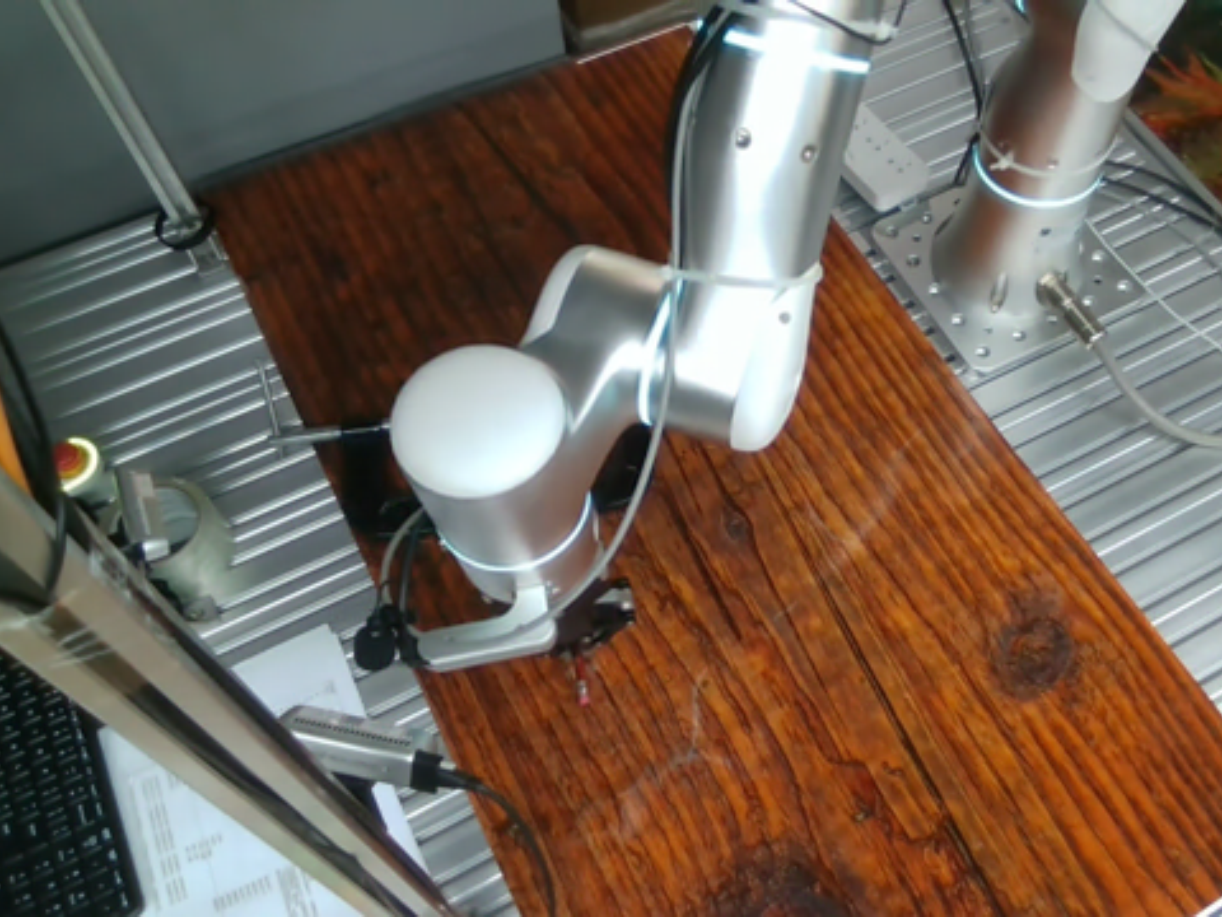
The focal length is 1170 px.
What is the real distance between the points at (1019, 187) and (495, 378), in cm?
64.9
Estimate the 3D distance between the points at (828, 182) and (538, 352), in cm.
19.3
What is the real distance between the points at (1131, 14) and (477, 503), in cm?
63.9
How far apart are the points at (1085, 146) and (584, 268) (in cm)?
54.5
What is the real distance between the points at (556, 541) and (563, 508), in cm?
3.1
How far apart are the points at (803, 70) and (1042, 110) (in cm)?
45.6
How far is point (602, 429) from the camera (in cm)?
69.4
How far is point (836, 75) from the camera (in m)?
0.64
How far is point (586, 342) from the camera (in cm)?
68.0
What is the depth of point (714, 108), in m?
0.65
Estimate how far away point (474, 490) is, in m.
0.62
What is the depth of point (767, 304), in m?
0.68
